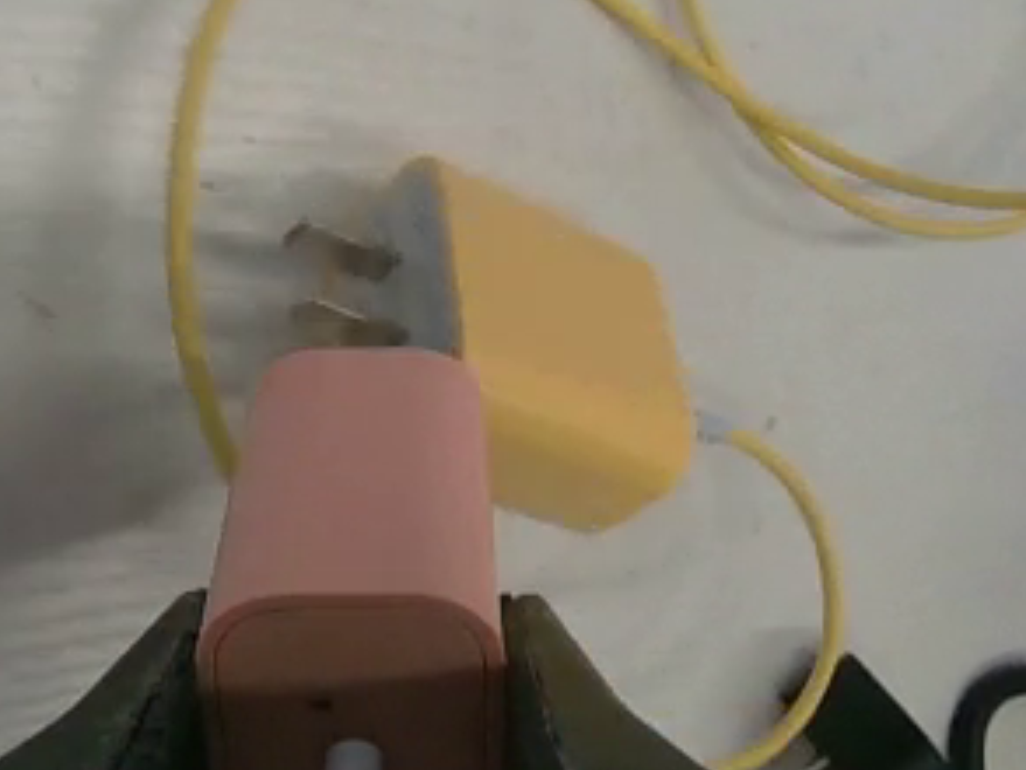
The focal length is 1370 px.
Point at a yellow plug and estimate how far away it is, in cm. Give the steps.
Location: (474, 271)
Edges: (380, 204), (678, 481)
Size in the image = sqrt((678 - 380)^2 + (481 - 204)^2) = 407 px
Actual size ≈ 5.6 cm
Distance from the camera = focal length * actual size / size in the image = 1370 * 5.6 / 407 = 18.9 cm
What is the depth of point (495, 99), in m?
0.213
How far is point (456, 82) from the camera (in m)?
0.208
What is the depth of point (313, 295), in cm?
19.7
